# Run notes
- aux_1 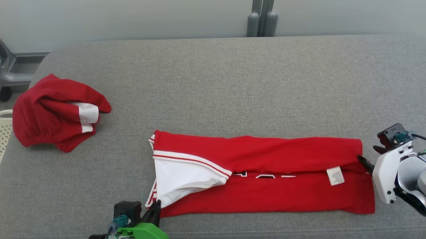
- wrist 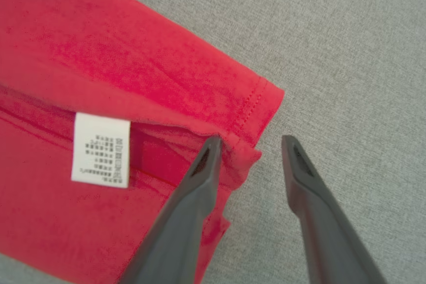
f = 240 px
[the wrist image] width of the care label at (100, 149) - 2.8 cm
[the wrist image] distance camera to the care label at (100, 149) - 12.3 cm
